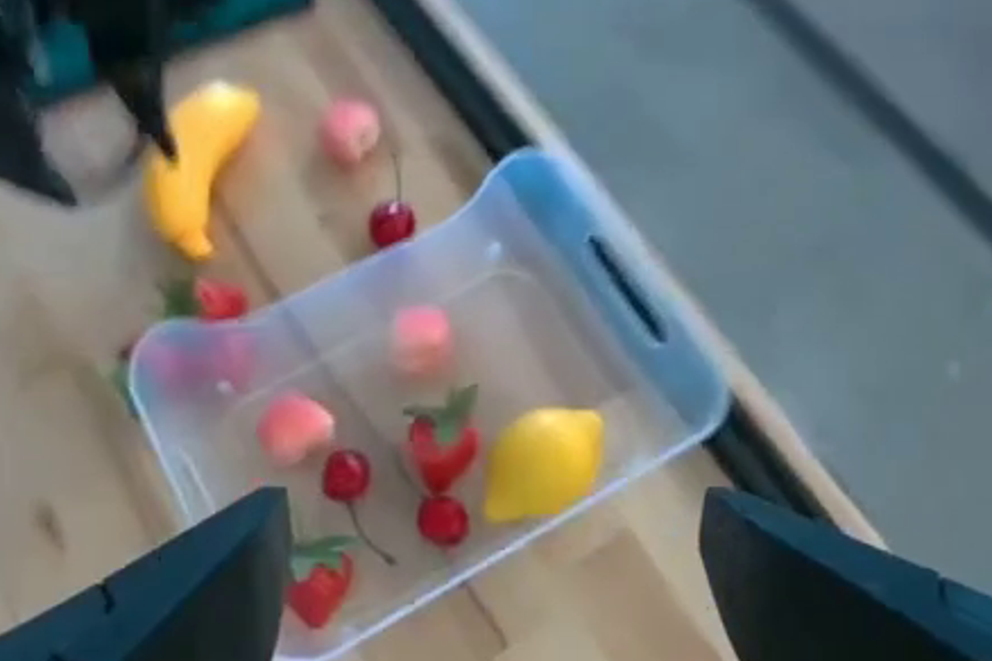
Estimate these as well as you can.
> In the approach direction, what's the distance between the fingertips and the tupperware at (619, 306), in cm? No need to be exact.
The forward distance from the fingertips along the gripper's axis to the tupperware at (619, 306) is 22 centimetres.
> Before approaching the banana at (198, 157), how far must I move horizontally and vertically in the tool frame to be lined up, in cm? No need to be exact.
The alignment correction needed for the banana at (198, 157) in the tool frame is 14 centimetres left and 4 centimetres up.
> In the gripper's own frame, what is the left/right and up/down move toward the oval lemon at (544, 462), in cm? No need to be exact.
In the end effector's frame, pointing the fingers straight at the oval lemon at (544, 462) calls for a shift of 3 centimetres right and 8 centimetres down.
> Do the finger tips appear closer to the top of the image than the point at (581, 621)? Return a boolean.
True.
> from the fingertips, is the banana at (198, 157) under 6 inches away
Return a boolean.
false
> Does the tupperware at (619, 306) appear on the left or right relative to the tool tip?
Horizontally, the tupperware at (619, 306) is offset from the gripper to the right.
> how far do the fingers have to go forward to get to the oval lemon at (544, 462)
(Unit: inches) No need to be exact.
Along the tool axis, the oval lemon at (544, 462) sits beyond the tool tip by 7 inches.
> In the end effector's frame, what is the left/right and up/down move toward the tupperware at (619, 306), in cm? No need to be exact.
The alignment correction needed for the tupperware at (619, 306) in the gripper's frame is 6 centimetres right and 2 centimetres down.
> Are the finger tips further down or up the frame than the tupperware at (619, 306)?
The finger tips are further down in the frame.
